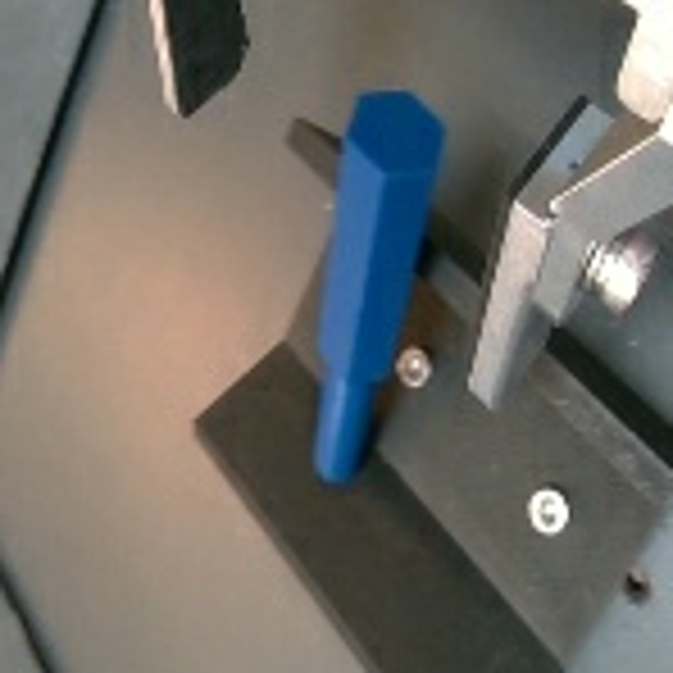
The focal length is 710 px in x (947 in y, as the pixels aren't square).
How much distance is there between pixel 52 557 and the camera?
0.325 m

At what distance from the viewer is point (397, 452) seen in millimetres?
228

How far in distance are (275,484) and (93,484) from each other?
0.128 metres

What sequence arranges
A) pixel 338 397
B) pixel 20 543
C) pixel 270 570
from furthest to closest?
1. pixel 20 543
2. pixel 270 570
3. pixel 338 397

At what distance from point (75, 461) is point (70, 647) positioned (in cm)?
6.5

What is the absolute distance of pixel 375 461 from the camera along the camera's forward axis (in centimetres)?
23.0

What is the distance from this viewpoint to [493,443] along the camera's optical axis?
212 millimetres

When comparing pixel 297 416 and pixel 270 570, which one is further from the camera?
pixel 270 570

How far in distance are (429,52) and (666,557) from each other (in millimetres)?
133

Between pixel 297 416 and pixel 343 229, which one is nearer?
pixel 343 229

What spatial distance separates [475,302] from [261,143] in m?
0.122

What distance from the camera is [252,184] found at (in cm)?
26.8

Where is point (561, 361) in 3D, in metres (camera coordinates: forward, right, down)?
(0.167, 0.052, 0.004)

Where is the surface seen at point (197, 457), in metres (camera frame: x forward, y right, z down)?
(0.281, -0.056, 0.036)

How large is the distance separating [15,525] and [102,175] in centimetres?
13.8

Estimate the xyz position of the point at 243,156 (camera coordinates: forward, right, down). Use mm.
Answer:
(270, -36, -51)

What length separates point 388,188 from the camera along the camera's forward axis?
14.6 centimetres

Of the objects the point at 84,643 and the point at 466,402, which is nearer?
the point at 466,402

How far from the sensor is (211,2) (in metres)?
0.154

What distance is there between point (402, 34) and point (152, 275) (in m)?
0.127

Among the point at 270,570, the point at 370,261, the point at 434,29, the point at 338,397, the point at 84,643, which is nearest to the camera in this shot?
the point at 370,261

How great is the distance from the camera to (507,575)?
0.210 meters

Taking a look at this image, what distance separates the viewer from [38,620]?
33.0cm
